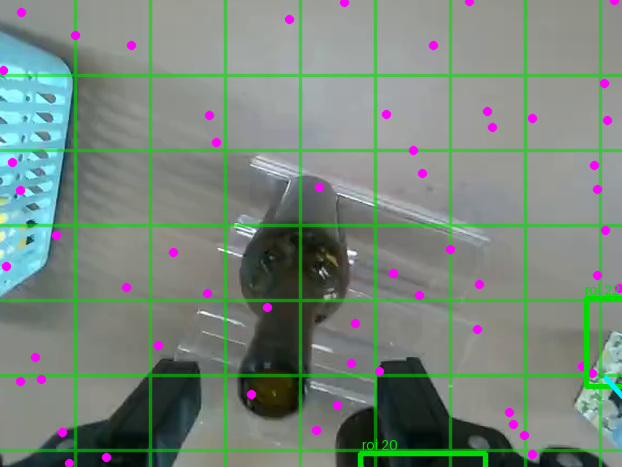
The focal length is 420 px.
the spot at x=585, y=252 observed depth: 50.3 centimetres
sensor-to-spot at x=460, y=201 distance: 48.9 centimetres
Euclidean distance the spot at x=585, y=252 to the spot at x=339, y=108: 35.0 centimetres
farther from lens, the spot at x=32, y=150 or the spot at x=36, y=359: the spot at x=36, y=359
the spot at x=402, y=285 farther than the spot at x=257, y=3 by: 7.8 centimetres
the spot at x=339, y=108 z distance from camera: 46.4 centimetres
